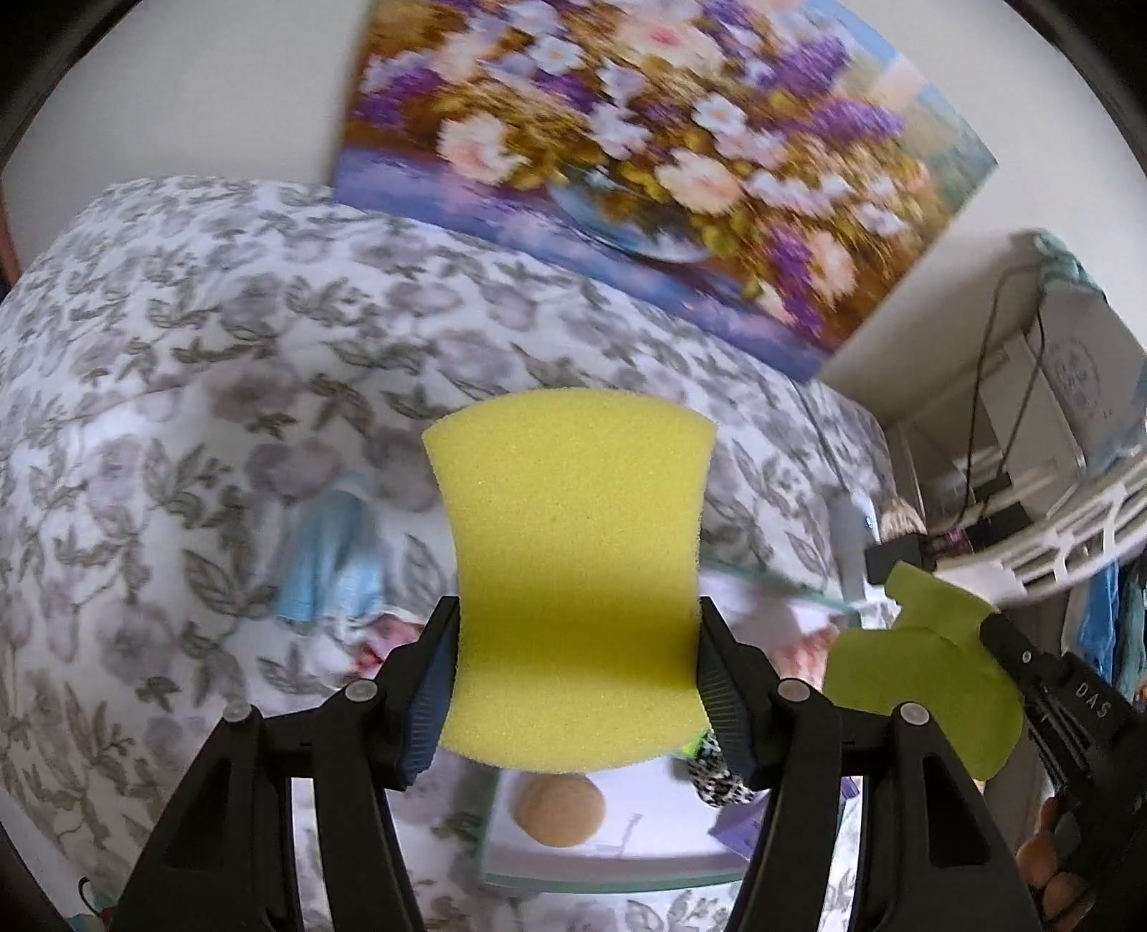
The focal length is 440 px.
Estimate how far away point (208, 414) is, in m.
0.23
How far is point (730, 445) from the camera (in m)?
0.39
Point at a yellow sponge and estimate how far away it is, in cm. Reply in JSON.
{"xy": [575, 493], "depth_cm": 10.5}
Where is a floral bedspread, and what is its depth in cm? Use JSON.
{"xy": [213, 348], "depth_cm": 24.9}
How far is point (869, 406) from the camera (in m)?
0.56
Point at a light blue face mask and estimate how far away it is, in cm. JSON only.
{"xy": [332, 561], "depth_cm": 19.5}
